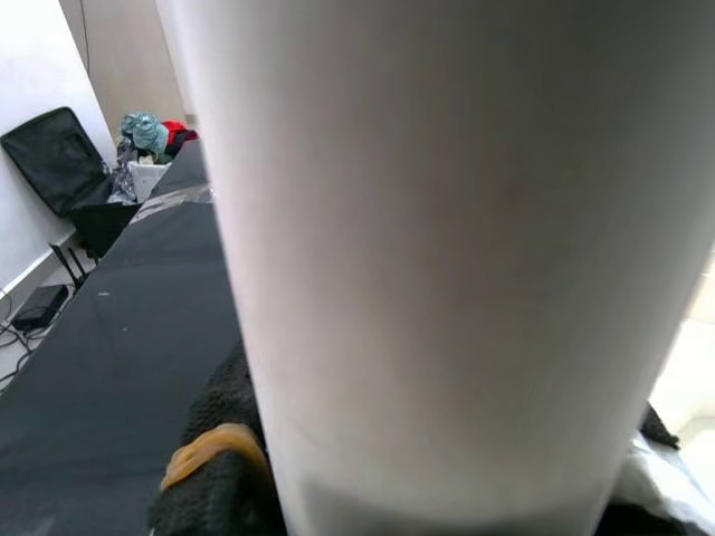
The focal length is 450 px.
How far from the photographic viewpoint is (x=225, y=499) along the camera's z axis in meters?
0.06

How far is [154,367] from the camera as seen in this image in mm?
298

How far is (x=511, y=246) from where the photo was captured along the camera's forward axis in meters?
0.04

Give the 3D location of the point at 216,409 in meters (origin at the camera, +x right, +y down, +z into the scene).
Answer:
(-0.022, 0.022, 0.067)

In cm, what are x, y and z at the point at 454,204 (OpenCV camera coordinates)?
(0.8, -0.5, 4.1)

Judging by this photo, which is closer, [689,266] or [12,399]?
[689,266]

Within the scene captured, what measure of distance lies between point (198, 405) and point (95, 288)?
371 millimetres

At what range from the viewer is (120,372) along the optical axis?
0.974ft

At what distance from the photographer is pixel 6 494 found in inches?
9.14

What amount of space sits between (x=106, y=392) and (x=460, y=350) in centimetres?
30.1

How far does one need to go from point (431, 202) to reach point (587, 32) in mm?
18

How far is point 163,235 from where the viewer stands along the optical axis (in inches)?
17.53

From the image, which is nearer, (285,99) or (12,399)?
(285,99)

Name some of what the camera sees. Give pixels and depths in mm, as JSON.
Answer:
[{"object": "leg", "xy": [469, 256], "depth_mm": 43}]

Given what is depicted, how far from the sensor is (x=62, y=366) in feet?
1.00

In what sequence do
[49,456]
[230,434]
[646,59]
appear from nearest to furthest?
[646,59]
[230,434]
[49,456]

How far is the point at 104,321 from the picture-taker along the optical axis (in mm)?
342

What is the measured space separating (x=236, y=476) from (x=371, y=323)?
1.35 inches
